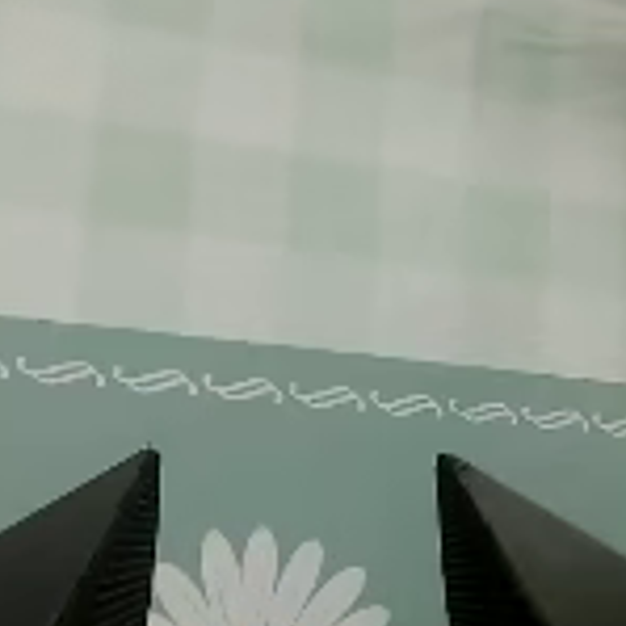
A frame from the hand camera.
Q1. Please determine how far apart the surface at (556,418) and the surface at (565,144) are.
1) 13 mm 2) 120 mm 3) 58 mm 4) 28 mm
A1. 2

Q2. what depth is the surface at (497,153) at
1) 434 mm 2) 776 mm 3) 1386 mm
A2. 1

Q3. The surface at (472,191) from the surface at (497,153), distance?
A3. 21 mm

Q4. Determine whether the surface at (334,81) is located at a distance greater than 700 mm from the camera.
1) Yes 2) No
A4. 2

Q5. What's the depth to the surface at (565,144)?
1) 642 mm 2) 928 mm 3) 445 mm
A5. 3

